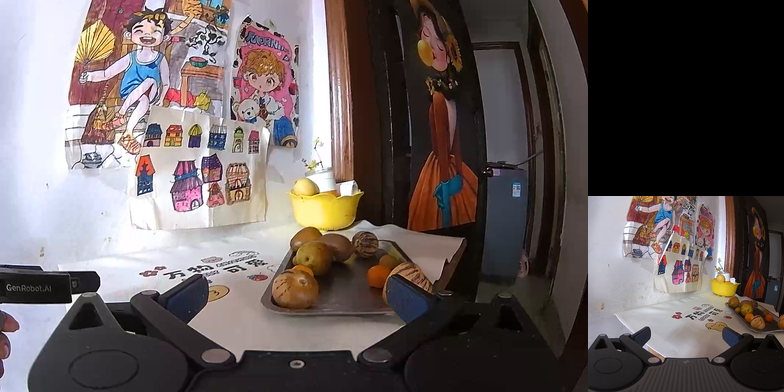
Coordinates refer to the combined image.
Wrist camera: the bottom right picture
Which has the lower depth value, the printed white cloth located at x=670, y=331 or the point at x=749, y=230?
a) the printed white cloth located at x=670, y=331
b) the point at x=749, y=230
a
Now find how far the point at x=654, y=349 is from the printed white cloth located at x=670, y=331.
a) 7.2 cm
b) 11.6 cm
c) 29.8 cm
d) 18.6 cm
a
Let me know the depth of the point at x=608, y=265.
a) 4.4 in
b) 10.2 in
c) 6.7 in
b
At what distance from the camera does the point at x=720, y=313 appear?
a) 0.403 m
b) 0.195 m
a
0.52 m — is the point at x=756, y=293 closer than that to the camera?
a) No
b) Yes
a
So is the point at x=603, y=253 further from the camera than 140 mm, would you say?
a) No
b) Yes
b
